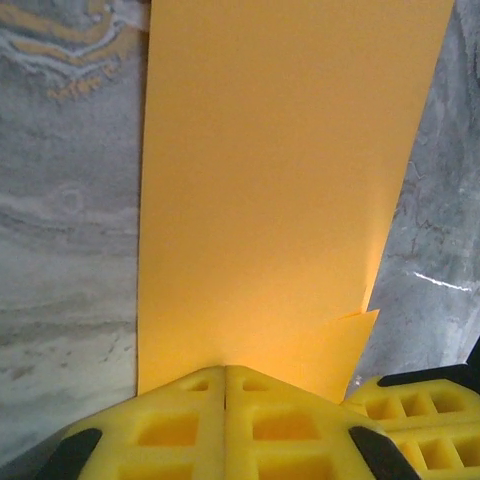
the paper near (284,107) in-plane fingertip correction ... Right by 0.5 inches; up by 2.4 inches.
the paper along-axis offset from the gripper tips ... 0.6 inches.
